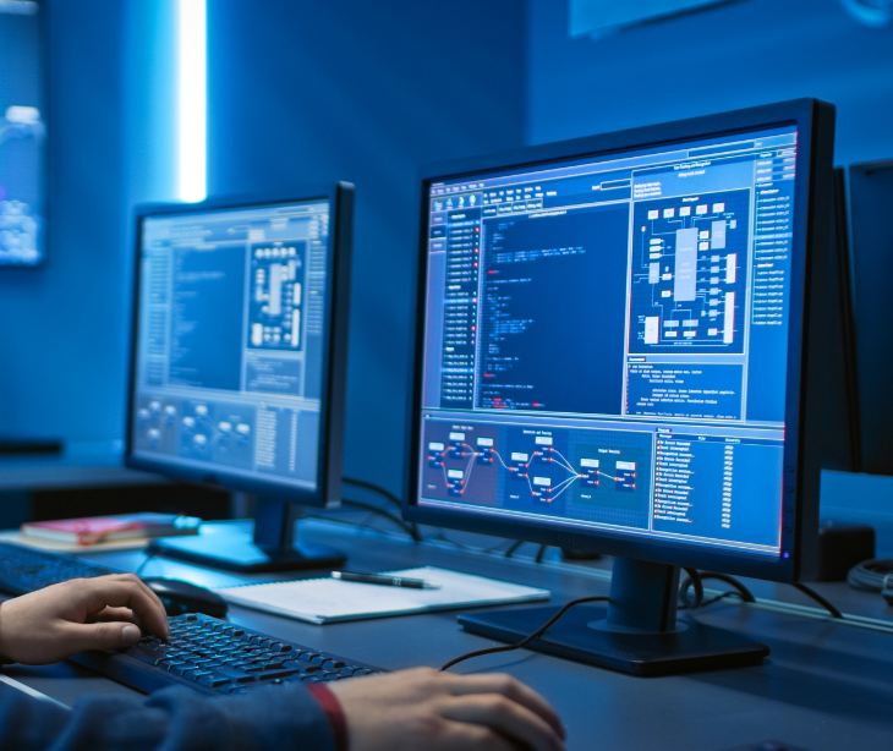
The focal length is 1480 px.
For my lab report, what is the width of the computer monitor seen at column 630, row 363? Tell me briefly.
Roughly 0.44 m.
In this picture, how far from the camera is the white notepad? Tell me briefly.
Depth: 1.41 m.
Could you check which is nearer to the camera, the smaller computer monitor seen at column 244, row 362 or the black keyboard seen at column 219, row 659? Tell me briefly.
Should be the black keyboard.
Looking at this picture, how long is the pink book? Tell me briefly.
0.21 m or so.
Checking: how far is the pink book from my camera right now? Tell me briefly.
It's about 1.71 m away.
